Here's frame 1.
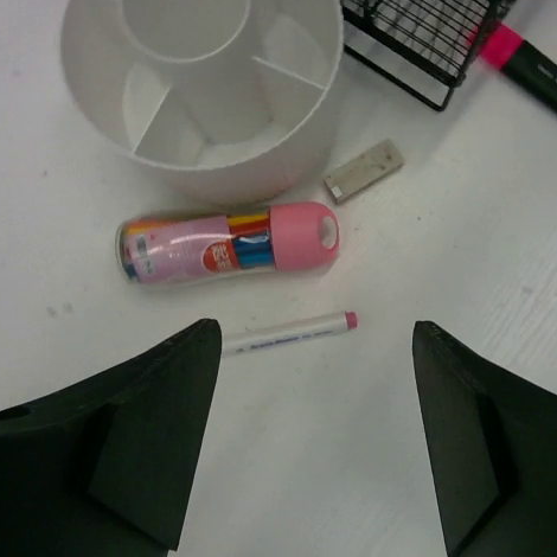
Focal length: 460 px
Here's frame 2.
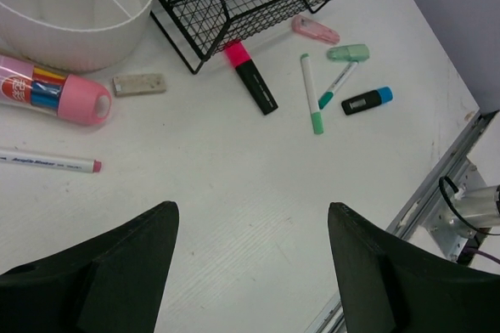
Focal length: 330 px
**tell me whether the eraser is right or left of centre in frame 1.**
right

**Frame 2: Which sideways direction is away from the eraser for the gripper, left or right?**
right

